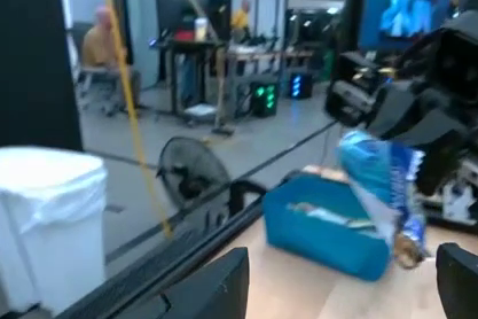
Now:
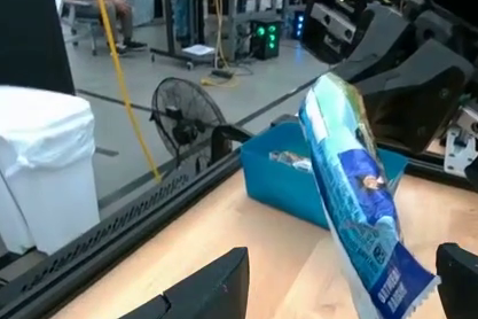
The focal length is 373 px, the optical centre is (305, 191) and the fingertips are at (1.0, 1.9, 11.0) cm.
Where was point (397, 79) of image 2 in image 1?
[409, 140]
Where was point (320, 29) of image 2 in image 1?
[340, 101]
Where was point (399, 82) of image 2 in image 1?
[411, 142]
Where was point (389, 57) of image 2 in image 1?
[402, 124]
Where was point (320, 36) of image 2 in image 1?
[339, 105]
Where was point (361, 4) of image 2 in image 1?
[375, 82]
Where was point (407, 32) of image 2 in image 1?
[414, 104]
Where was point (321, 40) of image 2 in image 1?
[340, 109]
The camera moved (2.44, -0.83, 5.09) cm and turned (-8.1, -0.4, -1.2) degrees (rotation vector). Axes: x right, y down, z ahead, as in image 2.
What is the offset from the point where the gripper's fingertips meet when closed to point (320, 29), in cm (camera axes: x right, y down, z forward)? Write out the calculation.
In image 1: (340, 101)
Lens distortion: small
Corrected for the turn = (340, 101) rotated by (8.1, 0.4, 1.2) degrees = (347, 44)
Shift in x = 347 − 320 = 27 px
Pixels from centre = 347 − 305 = 42 px
Depth = (focal length × move right − pixels from centre × move ahead) / shift = (373 × 2.44 − 42 × 5.09) / 27 = (910.12 − 213.78) / 27 = 696.34 / 27 = 25.8 cm
Right of the camera = (x − centre x) × depth / focal length = (320 − 305) × 25.8 / 373 = 1.0 cm
Down from the camera = (y − centre y) × depth / focal length = (29 − 191) × 25.8 / 373 = -11.2 cm
From the fingertips = (right, down, depth) − fingertips = (1.0, -11.2, 25.8) − (1.0, 1.9, 11.0) = (0.0, -13.1, 14.8) cm
Would the fingertips close on that exact spot? no
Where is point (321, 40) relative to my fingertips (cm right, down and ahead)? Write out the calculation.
In image 1: (340, 109)
Lens distortion: small
Corrected for the turn = (340, 109) rotated by (8.1, 0.4, 1.2) degrees = (347, 52)
Shift in x = 347 − 321 = 26 px
Pixels from centre = 347 − 305 = 42 px
Depth = (focal length × move right − pixels from centre × move ahead) / shift = (373 × 2.44 − 42 × 5.09) / 26 = (910.12 − 213.78) / 26 = 696.34 / 26 = 26.8 cm
Right of the camera = (x − centre x) × depth / focal length = (321 − 305) × 26.8 / 373 = 1.1 cm
Down from the camera = (y − centre y) × depth / focal length = (40 − 191) × 26.8 / 373 = -10.8 cm
From the fingertips = (right, down, depth) − fingertips = (1.1, -10.8, 26.8) − (1.0, 1.9, 11.0) = (0.1, -12.7, 15.8) cm
Would the fingertips close on that exact spot? no
